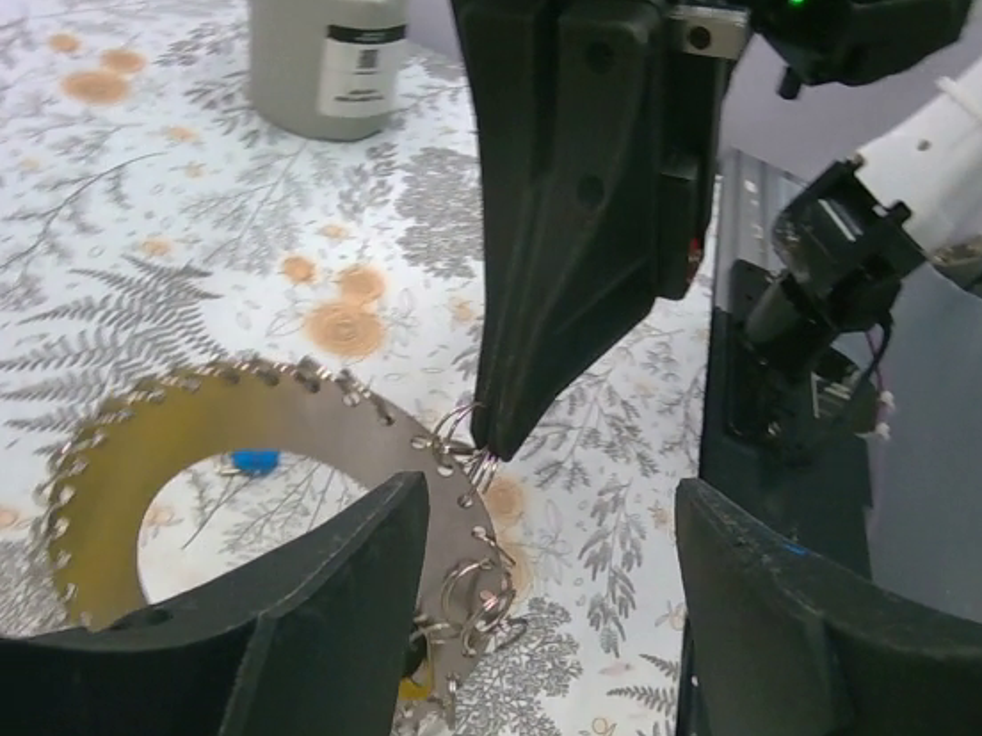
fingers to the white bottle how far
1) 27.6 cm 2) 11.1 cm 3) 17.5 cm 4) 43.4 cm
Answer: 4)
